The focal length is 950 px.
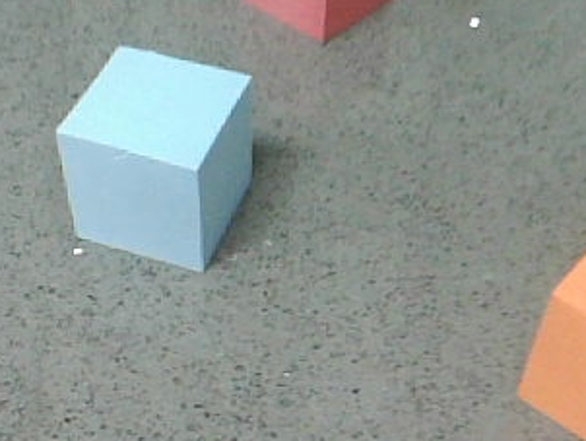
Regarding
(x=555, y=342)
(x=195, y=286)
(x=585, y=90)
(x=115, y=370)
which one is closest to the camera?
(x=555, y=342)

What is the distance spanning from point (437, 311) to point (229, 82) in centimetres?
12.5

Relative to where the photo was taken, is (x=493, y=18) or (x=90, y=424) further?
(x=493, y=18)

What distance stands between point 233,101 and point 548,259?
148 millimetres

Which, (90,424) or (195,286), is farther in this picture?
(195,286)

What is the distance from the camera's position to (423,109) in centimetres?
47.2

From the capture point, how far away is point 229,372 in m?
0.365

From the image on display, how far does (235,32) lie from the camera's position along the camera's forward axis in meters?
0.510

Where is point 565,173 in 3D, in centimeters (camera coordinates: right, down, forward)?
(12.3, -2.1, 44.5)

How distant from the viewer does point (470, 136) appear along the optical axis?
0.460m

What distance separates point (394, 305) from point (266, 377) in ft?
0.207

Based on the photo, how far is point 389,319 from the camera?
1.264ft

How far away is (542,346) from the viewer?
1.104 feet

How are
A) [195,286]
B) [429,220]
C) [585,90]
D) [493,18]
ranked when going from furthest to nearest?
[493,18]
[585,90]
[429,220]
[195,286]

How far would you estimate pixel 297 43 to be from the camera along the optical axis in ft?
1.657

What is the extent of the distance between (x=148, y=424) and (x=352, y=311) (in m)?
0.095

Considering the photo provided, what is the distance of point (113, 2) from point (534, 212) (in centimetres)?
25.3

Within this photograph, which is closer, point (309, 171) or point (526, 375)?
point (526, 375)

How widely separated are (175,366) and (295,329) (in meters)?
0.050

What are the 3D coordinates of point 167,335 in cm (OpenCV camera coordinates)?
(-5.0, 4.5, 37.5)

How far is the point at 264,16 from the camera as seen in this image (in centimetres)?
52.0

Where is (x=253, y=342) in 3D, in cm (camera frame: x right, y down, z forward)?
(-1.6, 4.8, 37.4)

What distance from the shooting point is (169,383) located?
1.181 feet
